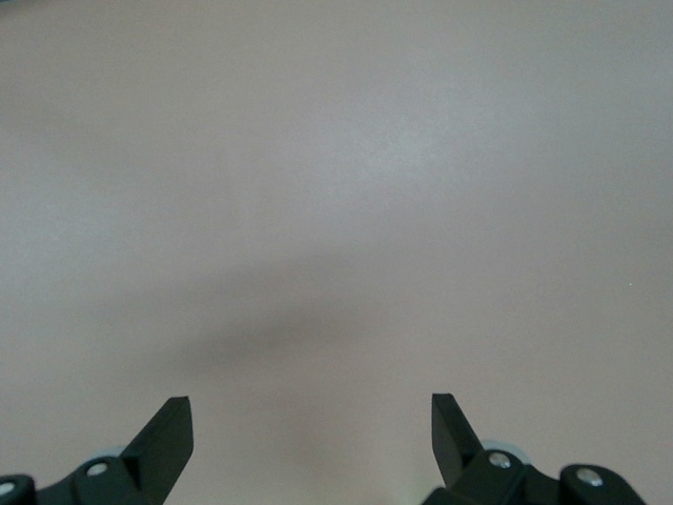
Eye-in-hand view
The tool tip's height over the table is 18.2 inches.
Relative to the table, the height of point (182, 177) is 0.0 inches.
